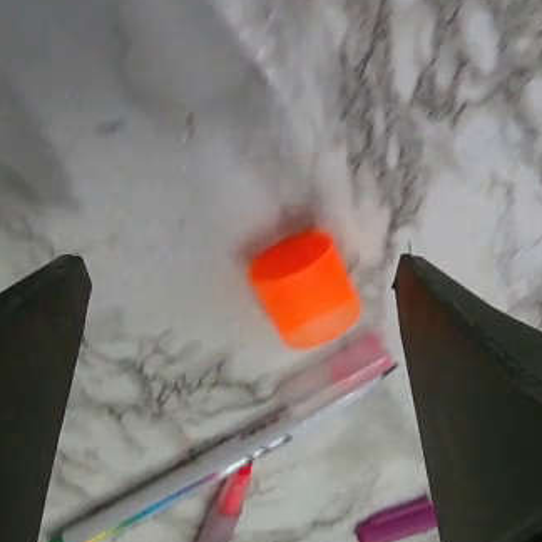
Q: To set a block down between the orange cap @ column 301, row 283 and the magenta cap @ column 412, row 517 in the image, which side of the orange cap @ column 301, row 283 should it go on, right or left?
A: Right.
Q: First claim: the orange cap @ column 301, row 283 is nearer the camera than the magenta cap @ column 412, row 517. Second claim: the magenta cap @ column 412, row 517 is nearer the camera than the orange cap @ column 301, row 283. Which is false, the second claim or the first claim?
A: The second claim.
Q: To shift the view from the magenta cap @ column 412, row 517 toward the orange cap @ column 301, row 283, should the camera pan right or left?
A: Left.
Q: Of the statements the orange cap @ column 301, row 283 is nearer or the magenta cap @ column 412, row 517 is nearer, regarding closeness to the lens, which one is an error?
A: The magenta cap is nearer.
